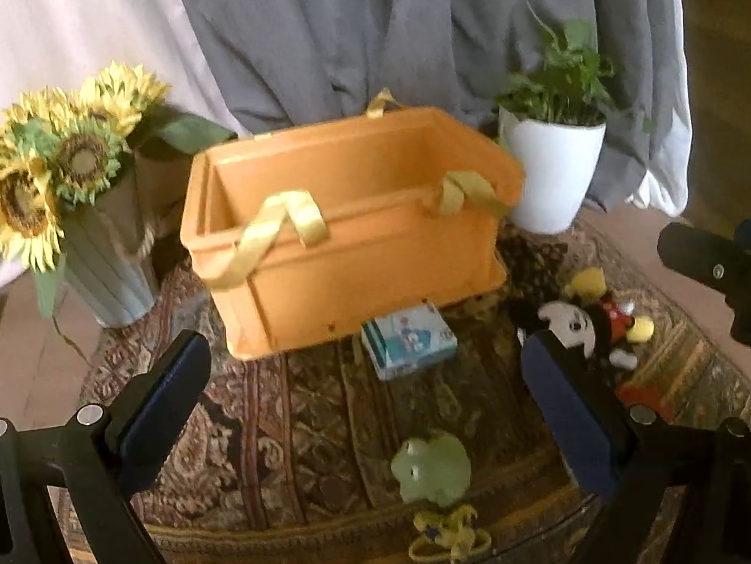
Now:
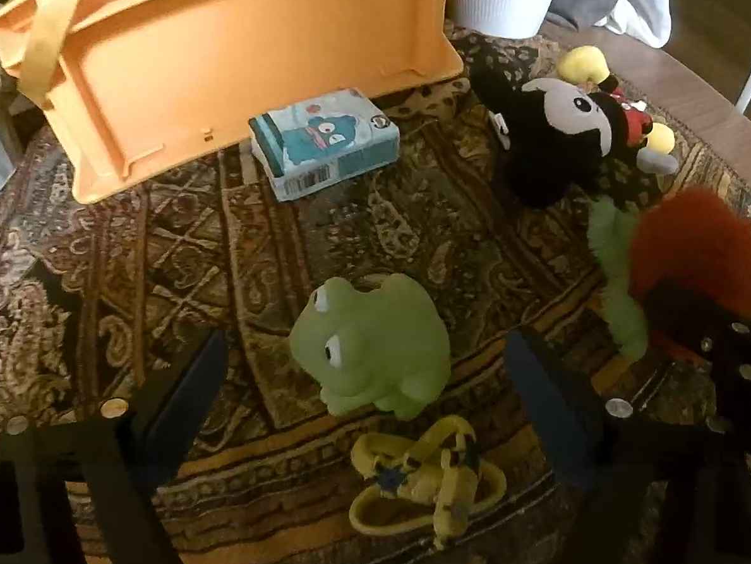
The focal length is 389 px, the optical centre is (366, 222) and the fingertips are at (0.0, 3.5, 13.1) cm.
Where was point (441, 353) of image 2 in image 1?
[466, 475]
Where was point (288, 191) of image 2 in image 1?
[386, 375]
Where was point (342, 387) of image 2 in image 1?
[414, 490]
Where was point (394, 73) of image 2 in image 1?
[457, 286]
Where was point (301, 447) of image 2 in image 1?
[386, 517]
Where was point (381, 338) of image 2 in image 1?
[436, 466]
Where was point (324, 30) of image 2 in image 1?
[414, 265]
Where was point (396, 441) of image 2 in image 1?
[437, 516]
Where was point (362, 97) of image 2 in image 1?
[435, 312]
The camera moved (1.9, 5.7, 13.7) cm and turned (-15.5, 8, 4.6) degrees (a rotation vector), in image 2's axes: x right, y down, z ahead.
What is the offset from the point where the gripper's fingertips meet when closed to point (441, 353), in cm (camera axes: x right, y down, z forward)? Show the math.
Same point in image 1: (466, 475)
Lens distortion: too large to triangulate
Estimated depth ≈ 13.4 cm
Right of the camera ≈ 2.8 cm
Down from the camera ≈ 4.8 cm
From the fingertips = (right, down, depth) - fingertips = (2.8, 4.8, 13.4) - (0.0, 3.5, 13.1) = (2.8, 1.3, 0.3) cm
Between the fingers? maybe
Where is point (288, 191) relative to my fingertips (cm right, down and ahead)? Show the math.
Same point in image 1: (386, 375)
Lens distortion: too large to triangulate
Estimated depth ≈ 19.6 cm
Right of the camera = (x - centre x) * depth / focal length = (288 - 366) * 19.6 / 389 = -3.9 cm
Down from the camera = (y - centre y) * depth / focal length = (191 - 222) * 19.6 / 389 = -1.6 cm
From the fingertips = (right, down, depth) - fingertips = (-3.9, -1.6, 19.6) - (0.0, 3.5, 13.1) = (-3.9, -5.1, 6.5) cm
Between the fingers? no
